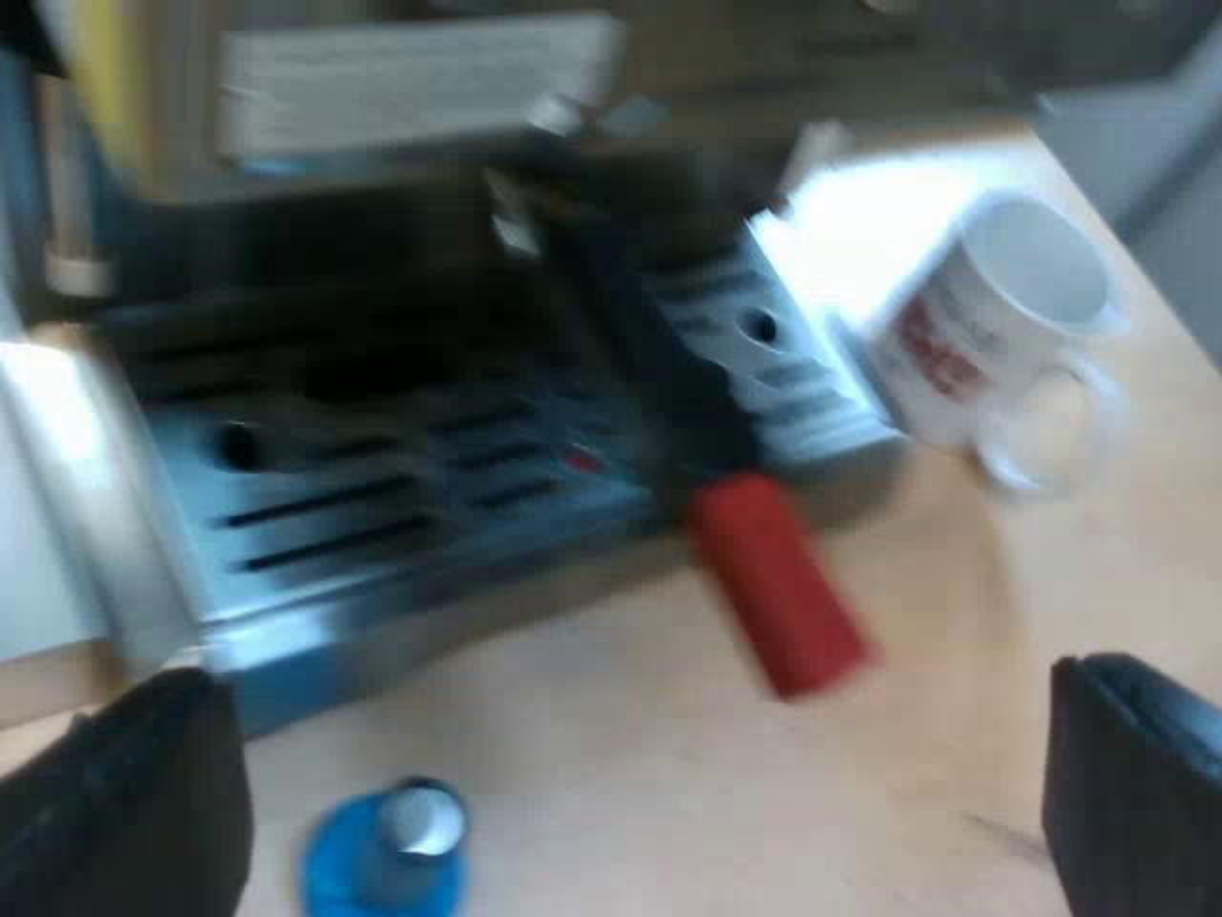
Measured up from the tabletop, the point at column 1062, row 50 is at 24.4 cm.
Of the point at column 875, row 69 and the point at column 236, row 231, the point at column 875, row 69 is higher.
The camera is 38.2 cm above the tabletop.
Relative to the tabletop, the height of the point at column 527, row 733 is 0.0 cm.
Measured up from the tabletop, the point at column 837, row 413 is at 5.8 cm.
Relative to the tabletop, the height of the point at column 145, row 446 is 5.7 cm.
